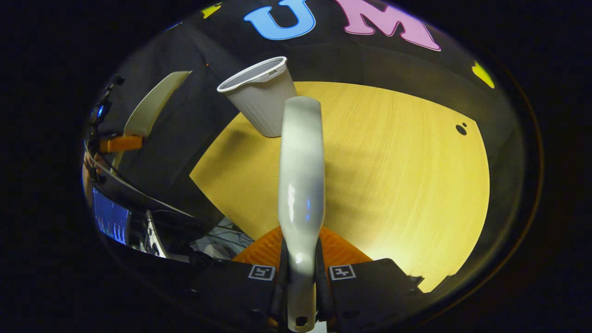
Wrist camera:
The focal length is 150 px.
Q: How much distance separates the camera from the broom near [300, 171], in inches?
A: ~4.0 in
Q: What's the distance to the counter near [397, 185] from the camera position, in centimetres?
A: ~27.7 cm
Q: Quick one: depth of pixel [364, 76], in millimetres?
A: ~425 mm
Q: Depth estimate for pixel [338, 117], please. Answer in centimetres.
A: ~41.6 cm
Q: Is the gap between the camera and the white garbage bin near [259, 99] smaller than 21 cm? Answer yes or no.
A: No
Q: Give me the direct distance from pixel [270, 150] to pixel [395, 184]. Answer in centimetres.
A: ~36.0 cm
